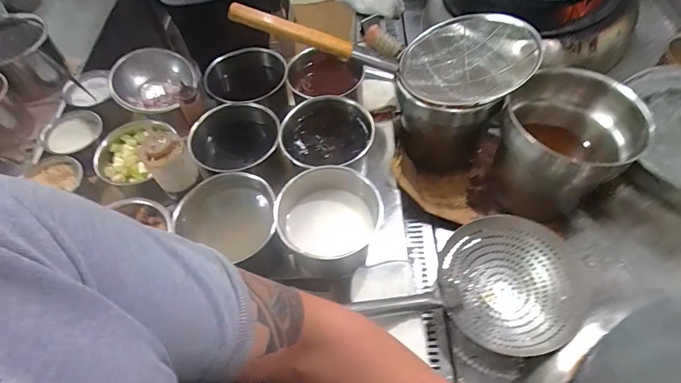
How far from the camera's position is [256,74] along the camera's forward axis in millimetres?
940

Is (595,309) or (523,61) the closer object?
(595,309)

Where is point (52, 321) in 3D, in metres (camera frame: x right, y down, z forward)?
(-0.119, 0.054, 0.163)

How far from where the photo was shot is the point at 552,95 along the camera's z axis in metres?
0.730

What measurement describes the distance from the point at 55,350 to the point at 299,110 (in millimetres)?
672

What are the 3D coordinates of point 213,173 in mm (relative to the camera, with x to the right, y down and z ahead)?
(-230, -33, 714)

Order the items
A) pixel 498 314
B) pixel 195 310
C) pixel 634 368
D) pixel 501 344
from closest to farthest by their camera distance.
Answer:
pixel 195 310 → pixel 634 368 → pixel 501 344 → pixel 498 314

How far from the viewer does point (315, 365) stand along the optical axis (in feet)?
1.063

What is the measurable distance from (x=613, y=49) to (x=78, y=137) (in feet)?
4.086

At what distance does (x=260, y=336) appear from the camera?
0.272m

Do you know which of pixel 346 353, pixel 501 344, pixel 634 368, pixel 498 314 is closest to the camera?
pixel 346 353

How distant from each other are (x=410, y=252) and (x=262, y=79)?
0.537 metres

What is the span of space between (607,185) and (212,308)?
2.587ft

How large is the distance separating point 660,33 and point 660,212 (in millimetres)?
702

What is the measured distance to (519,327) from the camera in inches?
26.41

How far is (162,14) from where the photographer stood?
1.196 meters

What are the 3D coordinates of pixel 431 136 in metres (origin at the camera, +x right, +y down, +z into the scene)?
(0.219, -0.133, 0.947)

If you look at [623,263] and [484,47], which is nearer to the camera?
[623,263]

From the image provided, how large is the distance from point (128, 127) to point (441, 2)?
3.008 feet

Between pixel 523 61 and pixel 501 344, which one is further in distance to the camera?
pixel 523 61

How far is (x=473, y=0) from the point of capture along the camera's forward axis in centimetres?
100.0

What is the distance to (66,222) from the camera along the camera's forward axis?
194 millimetres

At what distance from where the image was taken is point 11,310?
0.510ft
